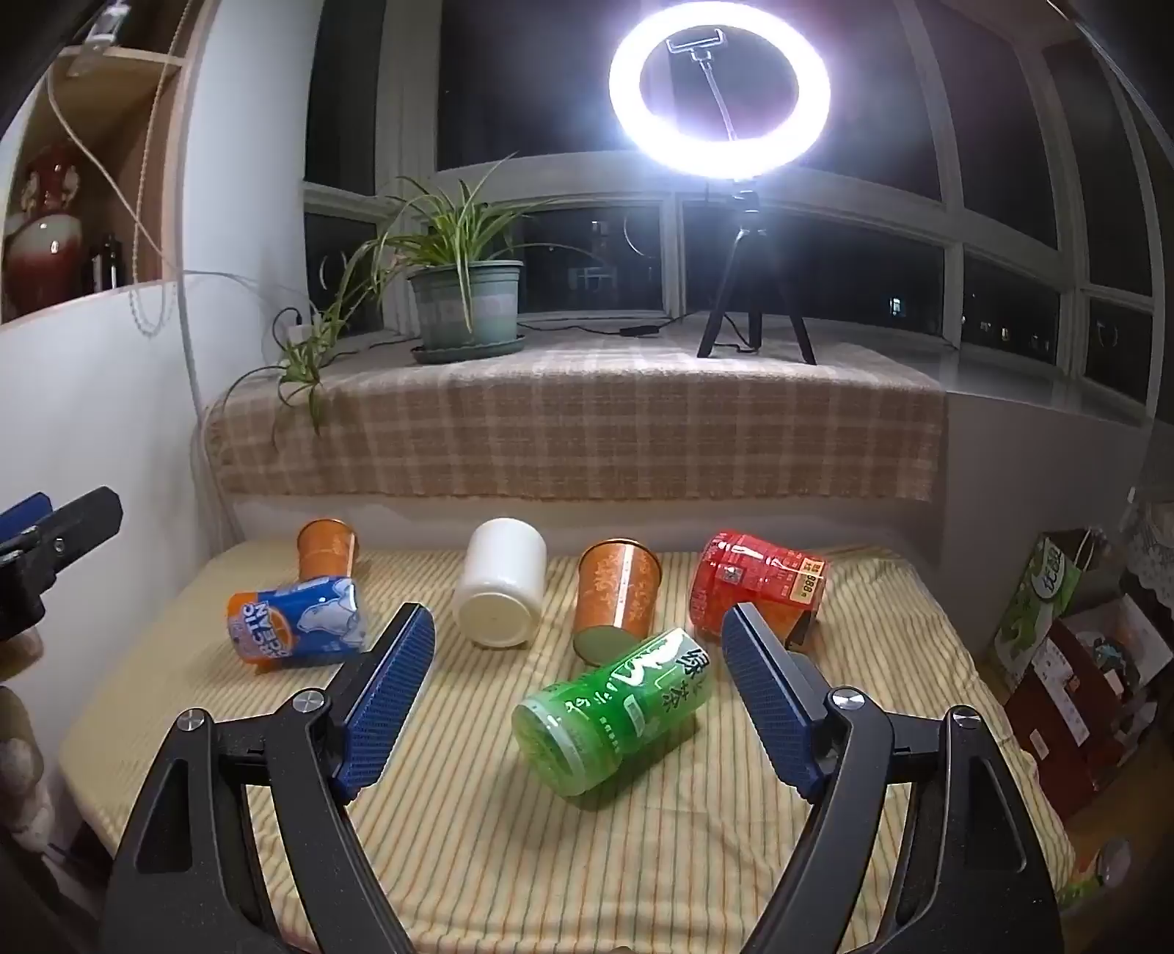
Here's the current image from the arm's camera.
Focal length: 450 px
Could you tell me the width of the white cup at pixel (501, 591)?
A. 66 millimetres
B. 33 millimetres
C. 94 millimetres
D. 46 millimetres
A.
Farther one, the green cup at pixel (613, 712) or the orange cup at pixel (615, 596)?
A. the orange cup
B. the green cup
A.
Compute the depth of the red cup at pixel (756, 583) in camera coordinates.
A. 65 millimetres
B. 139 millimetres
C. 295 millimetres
C.
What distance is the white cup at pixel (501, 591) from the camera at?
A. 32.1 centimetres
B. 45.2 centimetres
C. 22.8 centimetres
A.
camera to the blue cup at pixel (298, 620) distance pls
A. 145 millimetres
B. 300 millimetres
B.
